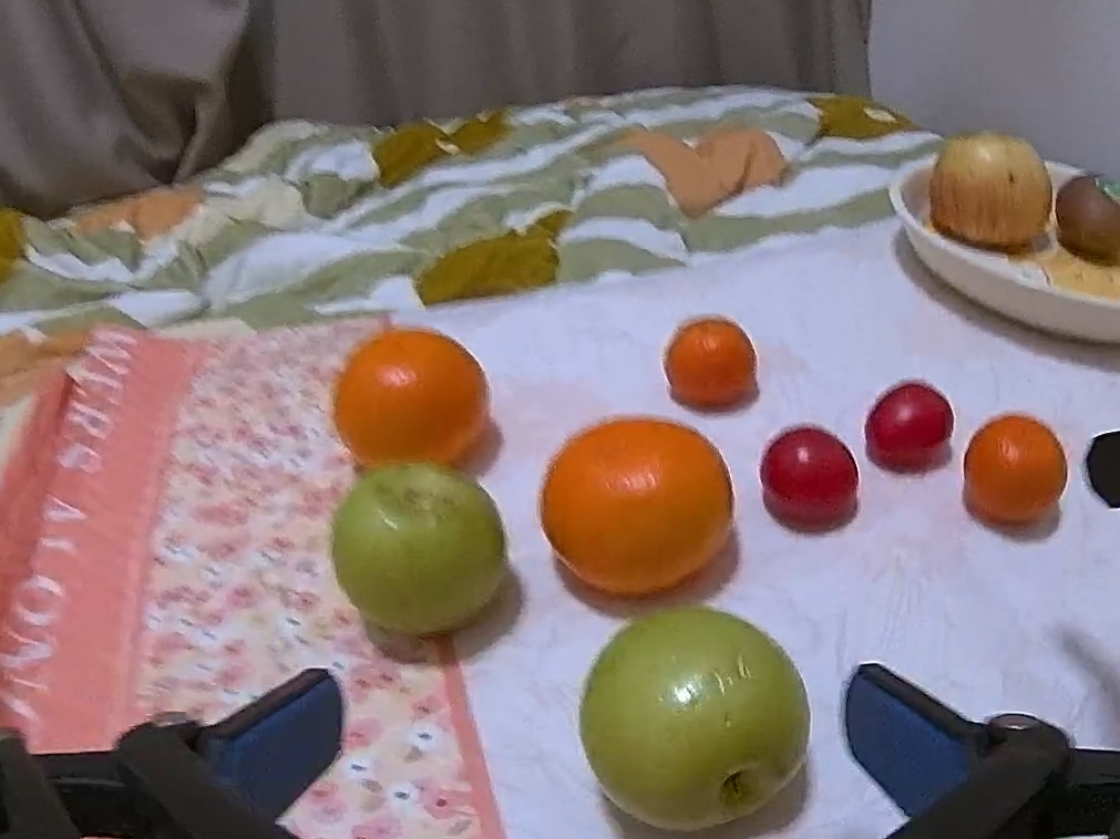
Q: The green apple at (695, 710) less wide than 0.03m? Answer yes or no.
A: no
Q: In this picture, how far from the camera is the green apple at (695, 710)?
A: 17.4cm from the camera.
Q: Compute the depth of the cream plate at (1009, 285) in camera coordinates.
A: 33.4cm or so.
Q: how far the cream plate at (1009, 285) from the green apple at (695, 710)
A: My estimate is 26.9cm.
